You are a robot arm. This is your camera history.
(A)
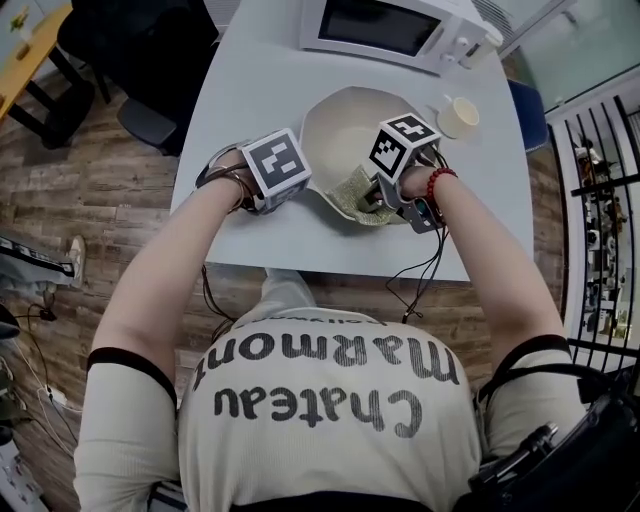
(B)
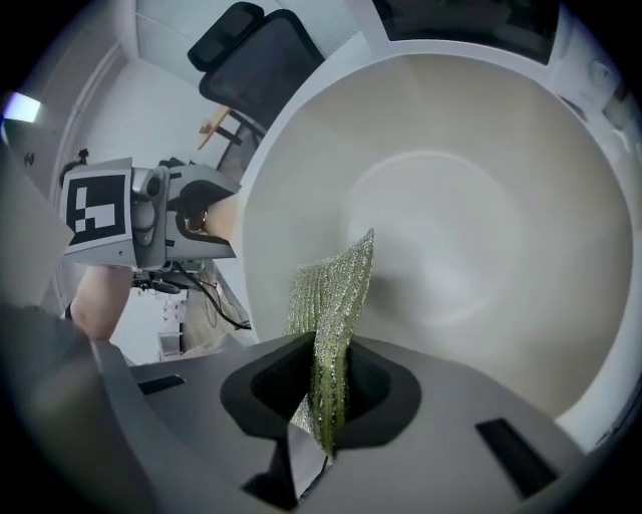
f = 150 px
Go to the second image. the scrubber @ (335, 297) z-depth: 9 cm.
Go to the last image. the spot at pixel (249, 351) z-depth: 7 cm.
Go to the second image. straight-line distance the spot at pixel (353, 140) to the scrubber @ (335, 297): 18 cm.
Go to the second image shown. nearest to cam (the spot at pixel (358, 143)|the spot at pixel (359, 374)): The spot at pixel (359, 374).
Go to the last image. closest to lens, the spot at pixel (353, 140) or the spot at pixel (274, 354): The spot at pixel (274, 354).
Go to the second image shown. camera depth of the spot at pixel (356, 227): 18 cm.
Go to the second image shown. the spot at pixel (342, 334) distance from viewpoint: 8 cm.
